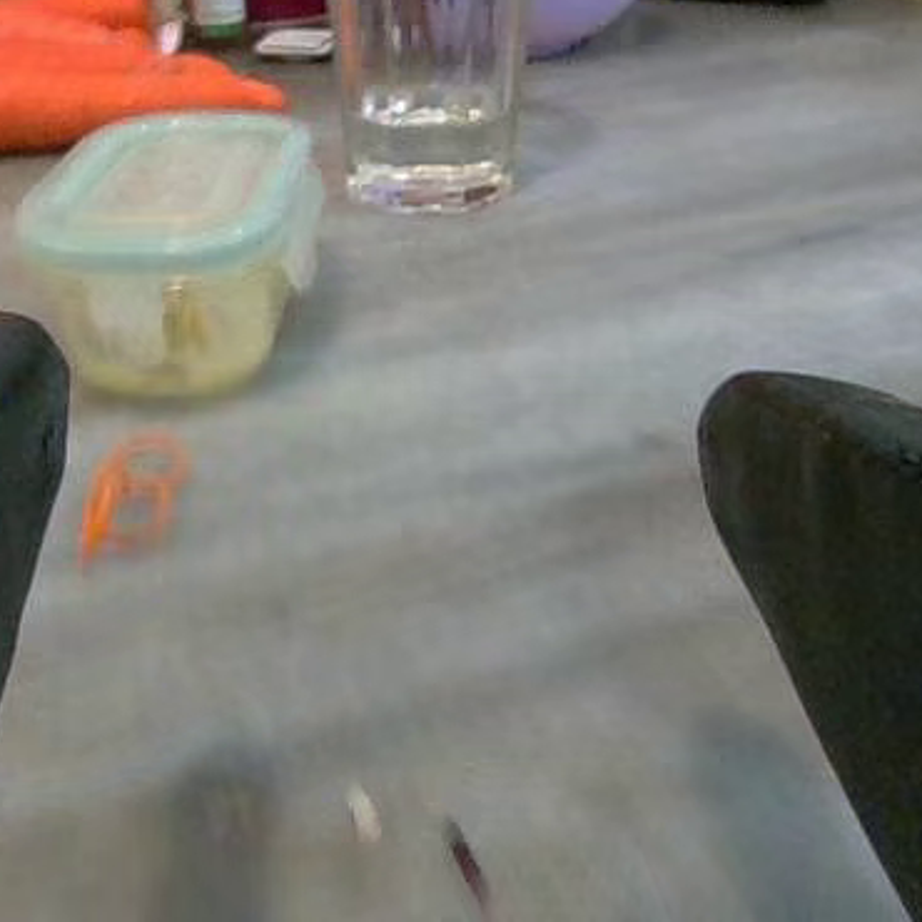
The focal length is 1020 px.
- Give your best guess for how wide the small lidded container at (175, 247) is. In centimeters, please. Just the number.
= 7.0
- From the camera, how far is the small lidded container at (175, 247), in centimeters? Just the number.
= 21.9
